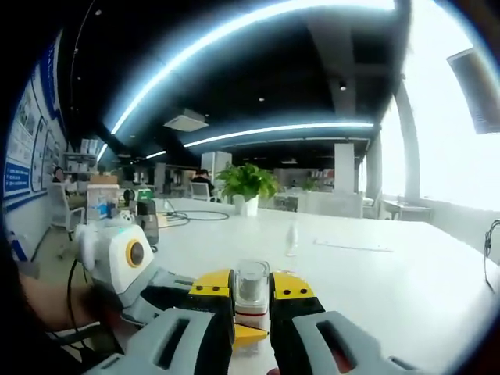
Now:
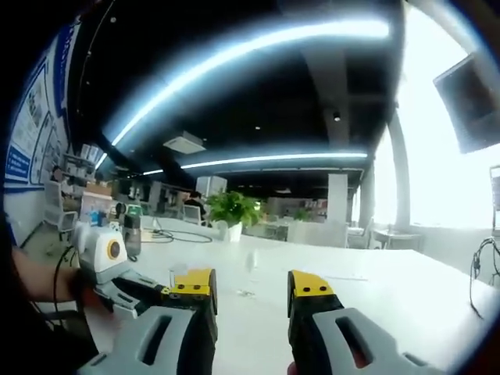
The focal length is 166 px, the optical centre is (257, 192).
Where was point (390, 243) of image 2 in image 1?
[401, 214]
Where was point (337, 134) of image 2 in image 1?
[343, 104]
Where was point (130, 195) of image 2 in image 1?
[135, 181]
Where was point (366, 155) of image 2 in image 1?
[372, 124]
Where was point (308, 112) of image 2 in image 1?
[313, 81]
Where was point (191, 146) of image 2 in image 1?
[193, 123]
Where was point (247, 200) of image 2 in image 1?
[262, 172]
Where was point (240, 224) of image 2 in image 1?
[257, 197]
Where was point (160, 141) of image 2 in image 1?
[160, 122]
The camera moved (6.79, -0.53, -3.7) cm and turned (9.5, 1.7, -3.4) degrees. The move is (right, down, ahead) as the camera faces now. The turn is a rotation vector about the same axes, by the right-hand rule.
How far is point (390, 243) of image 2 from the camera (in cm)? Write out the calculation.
In image 1: (401, 214)
Lens distortion: too large to triangulate
Estimated depth ≈ 129.1 cm
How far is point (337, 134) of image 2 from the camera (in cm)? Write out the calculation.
In image 1: (343, 104)
Lens distortion: too large to triangulate
Estimated depth ≈ 302.2 cm
